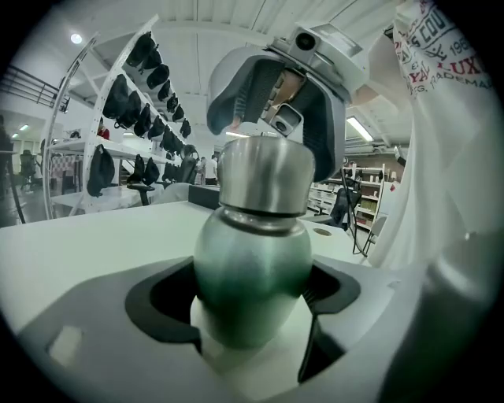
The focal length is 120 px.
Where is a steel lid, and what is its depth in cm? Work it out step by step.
Position in the image: (263, 178)
Opposite edges: (261, 212), (270, 136)
Size in the image = √((270 − 261)² + (212 − 136)²) = 77 px
Physical size ≈ 4.0 cm
Depth = focal length × physical size / size in the image = 120 × 4.0 / 77 = 6.2 cm
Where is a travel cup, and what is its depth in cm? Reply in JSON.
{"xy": [252, 275], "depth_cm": 5.7}
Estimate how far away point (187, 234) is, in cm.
21.6
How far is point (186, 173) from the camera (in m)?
1.015
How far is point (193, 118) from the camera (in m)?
3.416
